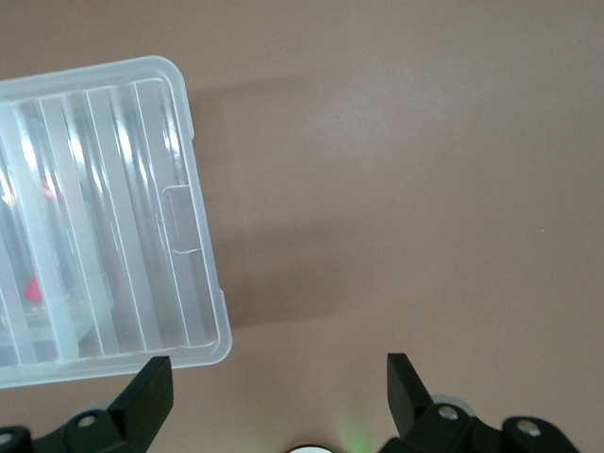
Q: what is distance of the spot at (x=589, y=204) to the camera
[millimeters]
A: Roughly 613 mm
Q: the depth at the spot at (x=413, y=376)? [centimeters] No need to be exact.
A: Roughly 13 cm
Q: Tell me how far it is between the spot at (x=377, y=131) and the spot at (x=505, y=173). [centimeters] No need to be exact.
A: Roughly 23 cm
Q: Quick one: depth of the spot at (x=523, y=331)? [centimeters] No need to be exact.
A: Roughly 66 cm
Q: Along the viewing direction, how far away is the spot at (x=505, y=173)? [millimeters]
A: Roughly 609 mm
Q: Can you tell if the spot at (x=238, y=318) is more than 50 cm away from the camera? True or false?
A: True
